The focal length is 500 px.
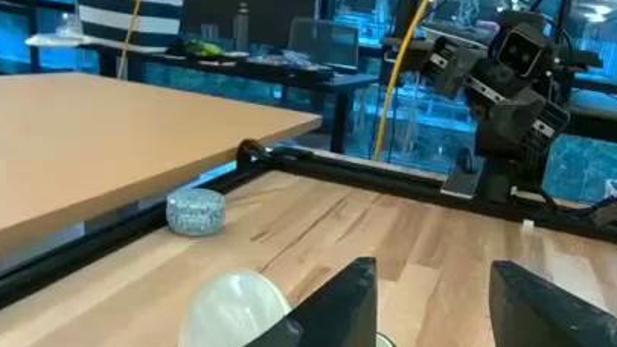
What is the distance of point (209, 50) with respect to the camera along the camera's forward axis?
2320 mm

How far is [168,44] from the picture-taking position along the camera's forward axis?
2415mm

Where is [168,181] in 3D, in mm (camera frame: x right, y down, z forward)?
(-181, 12, 680)

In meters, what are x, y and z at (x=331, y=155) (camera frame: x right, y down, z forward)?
(0.042, -0.030, 0.871)

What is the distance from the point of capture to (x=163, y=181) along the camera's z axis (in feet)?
2.20

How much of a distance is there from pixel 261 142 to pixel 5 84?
1.999ft

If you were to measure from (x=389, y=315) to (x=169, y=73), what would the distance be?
2.21 meters

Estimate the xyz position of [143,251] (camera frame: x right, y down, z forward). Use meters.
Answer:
(-0.157, 0.077, 0.499)

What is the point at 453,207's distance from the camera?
0.70m

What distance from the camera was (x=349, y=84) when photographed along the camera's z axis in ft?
6.62

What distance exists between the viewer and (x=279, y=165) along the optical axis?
0.80 meters

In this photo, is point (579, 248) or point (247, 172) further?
point (247, 172)

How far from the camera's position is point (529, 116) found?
543 mm

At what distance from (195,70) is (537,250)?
2.04 metres

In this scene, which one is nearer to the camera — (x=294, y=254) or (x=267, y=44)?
(x=294, y=254)

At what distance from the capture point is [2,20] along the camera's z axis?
12.236 ft

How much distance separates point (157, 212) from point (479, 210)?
424mm

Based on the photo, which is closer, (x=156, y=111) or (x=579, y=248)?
(x=579, y=248)

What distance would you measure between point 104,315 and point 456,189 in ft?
1.65

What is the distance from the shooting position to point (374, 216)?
0.64 m

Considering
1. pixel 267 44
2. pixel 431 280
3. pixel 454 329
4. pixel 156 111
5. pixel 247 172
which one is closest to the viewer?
pixel 454 329

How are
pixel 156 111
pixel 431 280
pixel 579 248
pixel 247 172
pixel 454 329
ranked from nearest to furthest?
pixel 454 329
pixel 431 280
pixel 579 248
pixel 247 172
pixel 156 111

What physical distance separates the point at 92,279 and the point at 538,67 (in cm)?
49.8
